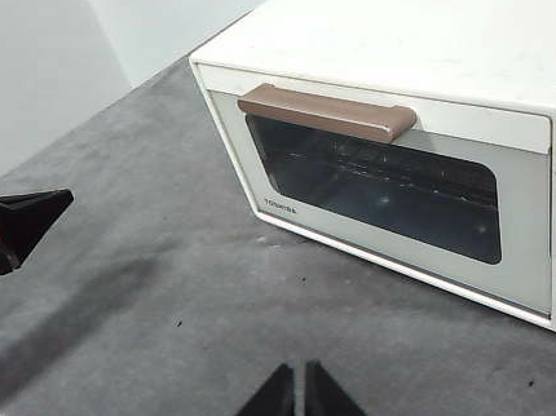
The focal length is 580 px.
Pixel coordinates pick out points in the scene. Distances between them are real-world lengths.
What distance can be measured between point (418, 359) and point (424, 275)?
0.07 metres

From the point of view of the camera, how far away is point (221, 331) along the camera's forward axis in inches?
20.45

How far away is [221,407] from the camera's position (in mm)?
457

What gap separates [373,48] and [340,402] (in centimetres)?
33.6

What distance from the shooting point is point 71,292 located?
0.62m

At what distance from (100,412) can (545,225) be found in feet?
1.24

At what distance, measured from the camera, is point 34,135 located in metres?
1.56

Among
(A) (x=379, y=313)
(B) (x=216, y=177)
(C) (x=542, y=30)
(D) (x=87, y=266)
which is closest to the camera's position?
(C) (x=542, y=30)

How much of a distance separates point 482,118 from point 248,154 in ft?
0.84

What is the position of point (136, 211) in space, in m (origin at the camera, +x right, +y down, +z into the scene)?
(-0.170, 0.004, 0.708)

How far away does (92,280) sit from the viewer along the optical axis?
0.63m

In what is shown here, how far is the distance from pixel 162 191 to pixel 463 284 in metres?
0.41

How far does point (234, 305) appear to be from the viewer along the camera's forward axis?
539 mm

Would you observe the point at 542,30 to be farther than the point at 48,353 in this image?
No

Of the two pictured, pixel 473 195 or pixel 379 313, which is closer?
pixel 473 195

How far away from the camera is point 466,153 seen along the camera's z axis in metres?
0.35

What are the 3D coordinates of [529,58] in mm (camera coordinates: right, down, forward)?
(142, -84, 332)

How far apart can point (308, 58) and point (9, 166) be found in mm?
1328

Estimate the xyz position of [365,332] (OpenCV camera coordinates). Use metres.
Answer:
(0.072, 0.103, 0.472)

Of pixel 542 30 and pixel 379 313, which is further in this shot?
pixel 379 313

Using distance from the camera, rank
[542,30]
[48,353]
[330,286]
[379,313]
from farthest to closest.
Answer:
[48,353] > [330,286] > [379,313] > [542,30]

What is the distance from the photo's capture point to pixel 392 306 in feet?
1.59

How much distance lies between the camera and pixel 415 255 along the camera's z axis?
0.46 meters
